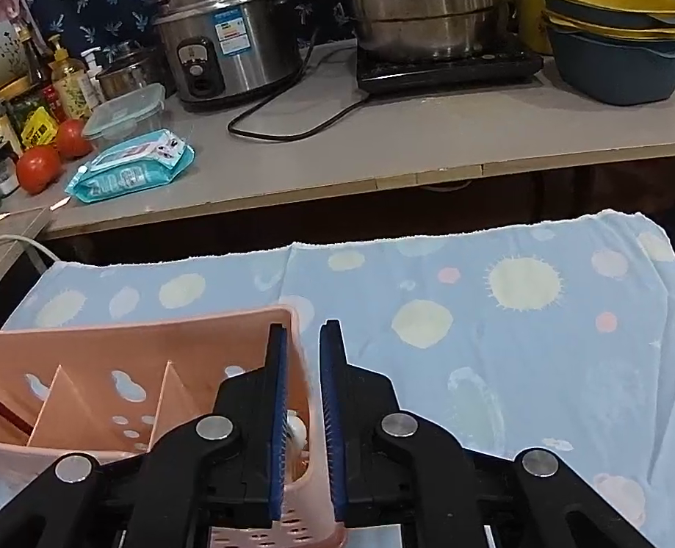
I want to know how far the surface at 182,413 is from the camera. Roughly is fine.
roughly 19 cm
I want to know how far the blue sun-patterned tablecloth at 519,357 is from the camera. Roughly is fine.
roughly 30 cm
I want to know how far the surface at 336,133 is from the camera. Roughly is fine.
roughly 58 cm
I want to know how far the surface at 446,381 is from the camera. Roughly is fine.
roughly 30 cm
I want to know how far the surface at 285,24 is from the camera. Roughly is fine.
roughly 71 cm
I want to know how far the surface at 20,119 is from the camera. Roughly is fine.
roughly 75 cm
